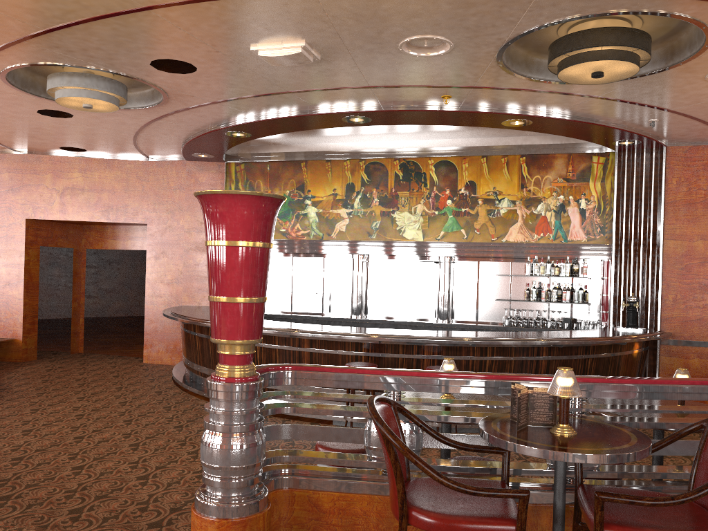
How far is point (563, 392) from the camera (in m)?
2.309
